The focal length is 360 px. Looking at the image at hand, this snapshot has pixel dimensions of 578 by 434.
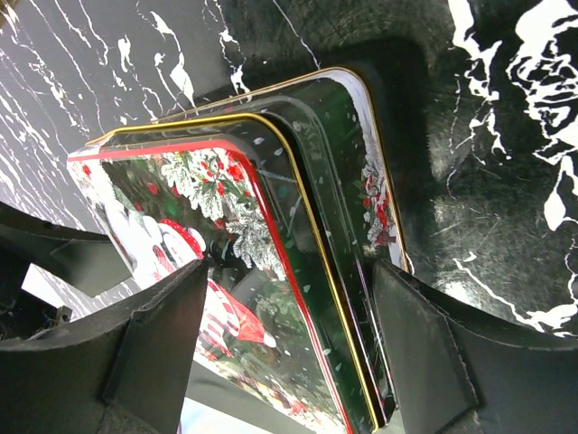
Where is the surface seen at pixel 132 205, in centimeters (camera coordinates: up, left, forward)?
(0.8, 8.1, 17.7)

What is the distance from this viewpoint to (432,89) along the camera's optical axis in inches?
5.24

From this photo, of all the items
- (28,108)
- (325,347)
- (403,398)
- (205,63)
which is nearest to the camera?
(403,398)

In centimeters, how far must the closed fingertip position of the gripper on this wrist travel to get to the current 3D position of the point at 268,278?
1.8

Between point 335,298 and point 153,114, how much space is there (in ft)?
0.580

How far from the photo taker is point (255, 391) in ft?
0.679

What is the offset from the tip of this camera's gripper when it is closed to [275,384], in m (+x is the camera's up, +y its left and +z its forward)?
(-0.066, 0.007, 0.036)

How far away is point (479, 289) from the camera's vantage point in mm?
169

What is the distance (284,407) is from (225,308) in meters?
0.071

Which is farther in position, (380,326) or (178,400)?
(380,326)

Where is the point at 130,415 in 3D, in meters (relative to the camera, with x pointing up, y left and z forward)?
(-0.044, 0.037, 0.079)

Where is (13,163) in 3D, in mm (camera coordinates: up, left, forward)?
(72, 347, 434)

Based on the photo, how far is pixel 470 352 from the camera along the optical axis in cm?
6.7

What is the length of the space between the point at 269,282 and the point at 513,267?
0.107 metres

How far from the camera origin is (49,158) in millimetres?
367

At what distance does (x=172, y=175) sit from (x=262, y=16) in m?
0.082

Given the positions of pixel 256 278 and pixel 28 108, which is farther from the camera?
pixel 28 108

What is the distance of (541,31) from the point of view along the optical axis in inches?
4.23

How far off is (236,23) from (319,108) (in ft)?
0.262

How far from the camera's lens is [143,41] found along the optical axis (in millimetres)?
202

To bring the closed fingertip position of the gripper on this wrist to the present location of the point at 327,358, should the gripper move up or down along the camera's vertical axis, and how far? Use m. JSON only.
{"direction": "down", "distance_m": 0.035}

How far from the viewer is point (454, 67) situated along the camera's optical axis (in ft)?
0.411

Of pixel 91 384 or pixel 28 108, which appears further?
pixel 28 108

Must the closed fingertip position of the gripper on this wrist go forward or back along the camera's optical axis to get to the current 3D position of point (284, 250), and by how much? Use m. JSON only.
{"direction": "back", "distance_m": 0.031}

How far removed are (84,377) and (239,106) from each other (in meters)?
0.107

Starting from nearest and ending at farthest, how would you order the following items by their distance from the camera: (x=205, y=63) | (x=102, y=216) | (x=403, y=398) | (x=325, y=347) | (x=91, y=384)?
(x=91, y=384), (x=403, y=398), (x=325, y=347), (x=205, y=63), (x=102, y=216)

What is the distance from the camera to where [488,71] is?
0.395 ft
